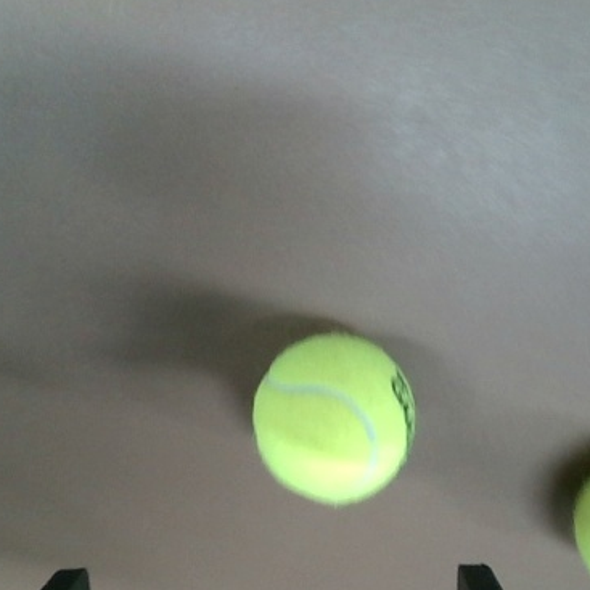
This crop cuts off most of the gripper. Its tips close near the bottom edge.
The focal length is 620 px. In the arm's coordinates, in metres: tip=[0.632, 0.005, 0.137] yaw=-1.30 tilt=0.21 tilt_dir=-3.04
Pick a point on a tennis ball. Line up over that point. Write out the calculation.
Tennis ball: at (335, 405)
Spot straight below the gripper: (292, 442)
Offset right in the image ≈ 0.016 m
Offset up in the image ≈ 0.014 m
Image right, in the arm's axes = (cos(yaw), sin(yaw)) = (cos(-1.30), sin(-1.30)) = (0.267, -0.964)
Image up, in the arm's axes = (-sin(yaw), cos(yaw)) = (0.964, 0.267)
Move = offset right · image right + offset up · image up = 0.016 · (0.267, -0.964) + 0.014 · (0.964, 0.267) = (0.018, -0.012) m
Goal = tip + move = (0.632, 0.005) + (0.018, -0.012) = (0.650, -0.007) m
Length of the move = √(0.018² + (-0.012)²) = 0.022 m
Lined up to begin with (within 0.02 m)? 0.022 ≥ 0.02, so no
